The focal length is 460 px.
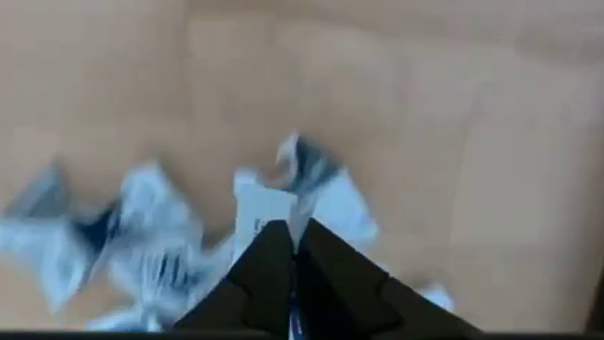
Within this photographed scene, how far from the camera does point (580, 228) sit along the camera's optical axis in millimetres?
181

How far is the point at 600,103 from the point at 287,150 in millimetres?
104

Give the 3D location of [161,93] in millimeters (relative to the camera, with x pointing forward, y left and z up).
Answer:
(144, 46, 25)

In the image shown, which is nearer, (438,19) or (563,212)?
(438,19)

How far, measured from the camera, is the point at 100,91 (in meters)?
0.141

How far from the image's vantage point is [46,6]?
5.12 inches

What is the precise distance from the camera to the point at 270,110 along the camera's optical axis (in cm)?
15.0

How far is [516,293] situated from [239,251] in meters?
0.110

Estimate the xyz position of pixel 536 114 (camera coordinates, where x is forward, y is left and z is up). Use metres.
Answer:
(0.162, -0.077, 0.019)

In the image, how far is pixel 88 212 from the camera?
0.154m

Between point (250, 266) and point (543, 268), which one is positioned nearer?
point (250, 266)

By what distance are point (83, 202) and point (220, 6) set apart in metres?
0.082

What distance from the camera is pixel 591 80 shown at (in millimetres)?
160

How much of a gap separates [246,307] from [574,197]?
153 millimetres

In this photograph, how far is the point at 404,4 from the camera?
14.3 centimetres

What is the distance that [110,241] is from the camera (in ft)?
0.499

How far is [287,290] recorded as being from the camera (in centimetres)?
7.0

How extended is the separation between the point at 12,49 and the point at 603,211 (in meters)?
0.210

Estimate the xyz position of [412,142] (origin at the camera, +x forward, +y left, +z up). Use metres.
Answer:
(0.160, -0.036, 0.009)

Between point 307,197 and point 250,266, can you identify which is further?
point 307,197

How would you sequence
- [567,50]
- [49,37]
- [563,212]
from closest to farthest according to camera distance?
[49,37], [567,50], [563,212]

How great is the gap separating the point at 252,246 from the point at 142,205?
0.077 meters

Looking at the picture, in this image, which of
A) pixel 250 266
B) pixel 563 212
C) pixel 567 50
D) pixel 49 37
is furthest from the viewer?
pixel 563 212
